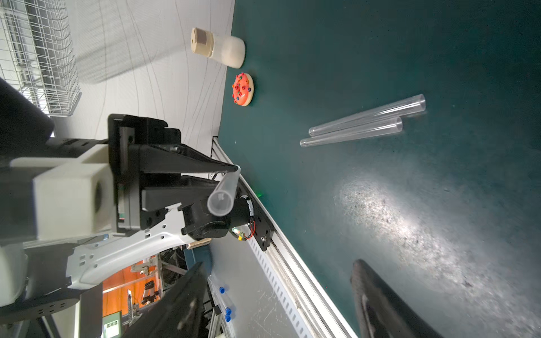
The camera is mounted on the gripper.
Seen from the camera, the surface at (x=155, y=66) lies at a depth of 48.7 cm.
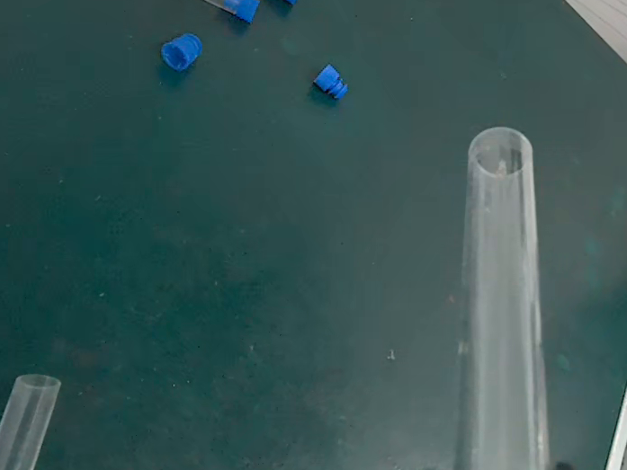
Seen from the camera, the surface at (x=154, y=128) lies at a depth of 37.1 cm.
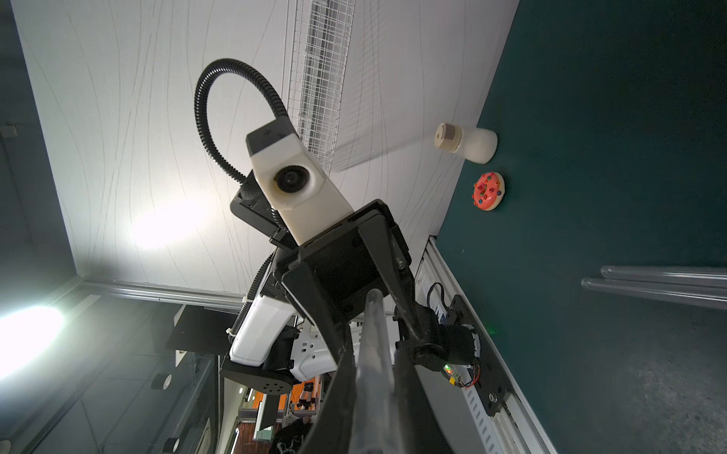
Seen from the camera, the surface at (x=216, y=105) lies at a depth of 55.1 cm.
